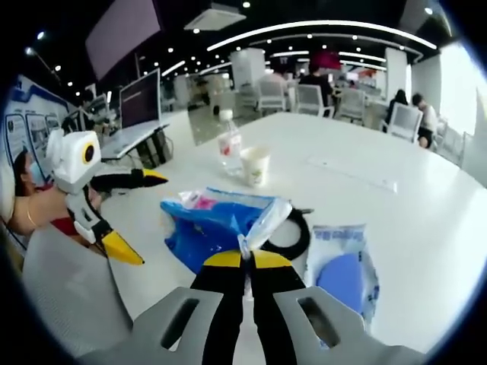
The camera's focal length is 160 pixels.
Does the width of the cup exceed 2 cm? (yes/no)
Yes.

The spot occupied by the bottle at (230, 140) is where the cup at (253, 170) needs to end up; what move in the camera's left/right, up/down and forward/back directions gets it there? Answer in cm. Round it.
5 to the left, 8 up, 3 forward

